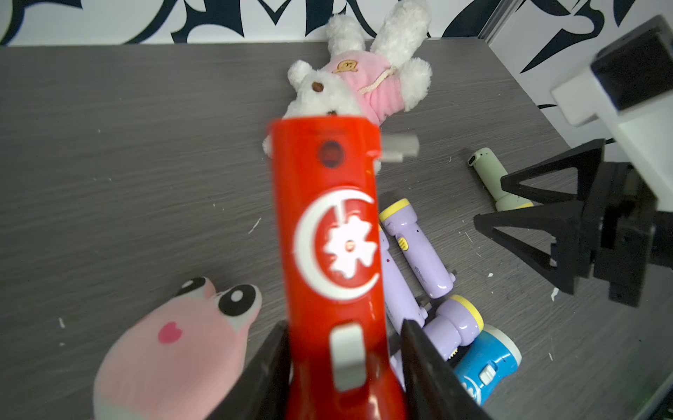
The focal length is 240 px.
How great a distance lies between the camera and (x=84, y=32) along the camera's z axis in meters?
0.357

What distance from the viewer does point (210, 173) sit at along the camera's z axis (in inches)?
12.34

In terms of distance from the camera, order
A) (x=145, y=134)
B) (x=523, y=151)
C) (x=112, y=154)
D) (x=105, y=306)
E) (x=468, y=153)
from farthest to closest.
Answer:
(x=523, y=151)
(x=468, y=153)
(x=145, y=134)
(x=112, y=154)
(x=105, y=306)

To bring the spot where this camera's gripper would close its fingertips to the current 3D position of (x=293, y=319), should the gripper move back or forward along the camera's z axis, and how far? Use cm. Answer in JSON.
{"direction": "back", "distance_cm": 2.6}

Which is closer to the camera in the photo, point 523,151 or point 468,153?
point 468,153

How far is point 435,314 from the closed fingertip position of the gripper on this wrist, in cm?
25.3

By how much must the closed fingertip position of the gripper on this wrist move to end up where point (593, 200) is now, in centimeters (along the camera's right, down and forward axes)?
(15.9, -5.1, 5.5)

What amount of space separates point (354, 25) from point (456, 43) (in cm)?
36.2

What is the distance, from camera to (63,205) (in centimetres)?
25.9

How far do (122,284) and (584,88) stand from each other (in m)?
0.408

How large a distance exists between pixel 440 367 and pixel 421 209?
32.1 centimetres

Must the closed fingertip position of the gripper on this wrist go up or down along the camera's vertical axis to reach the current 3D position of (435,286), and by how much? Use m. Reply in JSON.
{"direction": "down", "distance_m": 0.046}

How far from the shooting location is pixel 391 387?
2.68 inches

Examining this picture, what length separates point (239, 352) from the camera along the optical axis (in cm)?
19.6

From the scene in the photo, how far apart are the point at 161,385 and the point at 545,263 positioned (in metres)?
0.281

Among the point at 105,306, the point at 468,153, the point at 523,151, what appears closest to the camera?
the point at 105,306

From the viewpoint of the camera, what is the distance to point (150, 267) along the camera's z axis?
0.253 meters

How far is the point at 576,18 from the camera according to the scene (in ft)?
1.729

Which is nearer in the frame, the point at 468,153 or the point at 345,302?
the point at 345,302

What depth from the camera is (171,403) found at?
151mm

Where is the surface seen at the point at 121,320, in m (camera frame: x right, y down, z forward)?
(-0.216, 0.108, 0.229)

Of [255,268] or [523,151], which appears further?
[523,151]

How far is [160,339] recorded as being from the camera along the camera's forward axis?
0.540 ft

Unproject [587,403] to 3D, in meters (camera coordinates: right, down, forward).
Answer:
(0.313, 0.242, 0.300)

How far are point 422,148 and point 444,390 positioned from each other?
16.01 inches

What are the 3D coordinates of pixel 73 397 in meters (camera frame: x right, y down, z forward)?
(-0.228, 0.155, 0.200)

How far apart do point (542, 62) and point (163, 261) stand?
88.3cm
